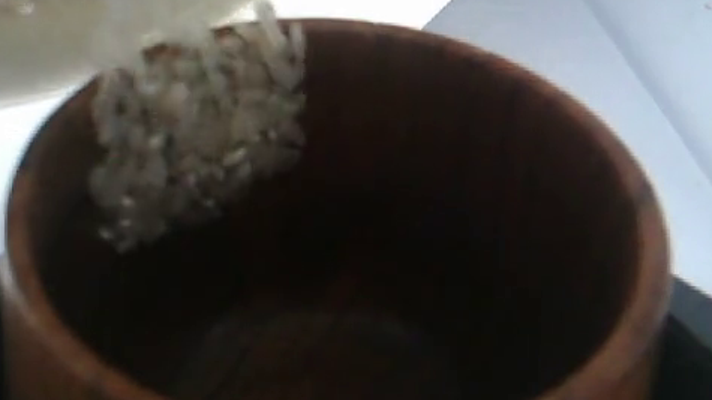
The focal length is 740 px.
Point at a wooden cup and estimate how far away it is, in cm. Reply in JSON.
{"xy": [332, 277], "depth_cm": 12.3}
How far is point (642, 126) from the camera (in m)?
0.506
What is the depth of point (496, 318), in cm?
11.4
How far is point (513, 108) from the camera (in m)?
0.105
